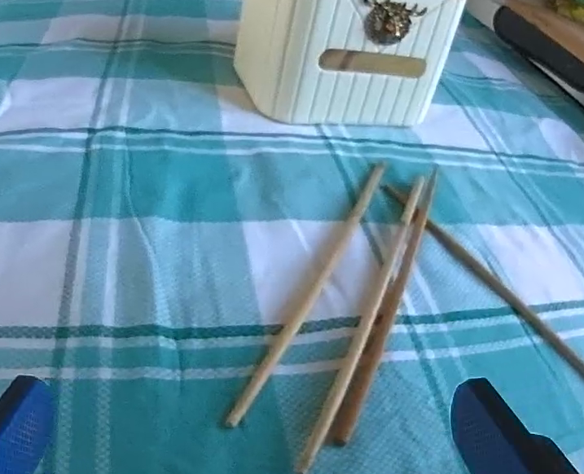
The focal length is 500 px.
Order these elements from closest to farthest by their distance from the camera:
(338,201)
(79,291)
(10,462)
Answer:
1. (10,462)
2. (79,291)
3. (338,201)

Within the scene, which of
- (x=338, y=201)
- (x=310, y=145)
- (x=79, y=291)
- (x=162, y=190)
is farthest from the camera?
(x=310, y=145)

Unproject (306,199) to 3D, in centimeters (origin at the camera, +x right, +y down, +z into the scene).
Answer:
(0.9, -2.4, 31.9)

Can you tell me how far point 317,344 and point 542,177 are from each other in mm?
305

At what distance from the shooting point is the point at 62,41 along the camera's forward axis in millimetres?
437

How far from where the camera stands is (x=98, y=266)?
0.244 metres

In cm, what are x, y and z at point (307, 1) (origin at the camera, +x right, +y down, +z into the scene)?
(1.3, -16.3, 32.3)

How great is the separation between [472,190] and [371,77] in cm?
11.8

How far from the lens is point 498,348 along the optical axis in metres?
0.260

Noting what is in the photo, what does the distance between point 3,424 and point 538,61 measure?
2.546ft

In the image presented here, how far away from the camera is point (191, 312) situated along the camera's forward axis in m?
0.237

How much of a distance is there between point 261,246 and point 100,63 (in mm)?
257

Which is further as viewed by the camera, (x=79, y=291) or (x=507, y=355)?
(x=507, y=355)

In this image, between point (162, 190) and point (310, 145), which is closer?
point (162, 190)

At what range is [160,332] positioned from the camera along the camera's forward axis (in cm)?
22.4

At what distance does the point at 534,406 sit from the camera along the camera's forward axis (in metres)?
0.234

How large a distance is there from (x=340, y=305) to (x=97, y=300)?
122 millimetres

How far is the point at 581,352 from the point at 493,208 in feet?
0.438

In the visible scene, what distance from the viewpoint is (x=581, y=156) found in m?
0.483

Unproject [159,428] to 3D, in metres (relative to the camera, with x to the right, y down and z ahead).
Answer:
(-0.053, 0.078, 0.188)

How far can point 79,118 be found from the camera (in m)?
0.339

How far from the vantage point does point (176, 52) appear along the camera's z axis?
0.451 meters

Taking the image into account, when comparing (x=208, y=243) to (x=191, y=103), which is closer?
(x=208, y=243)
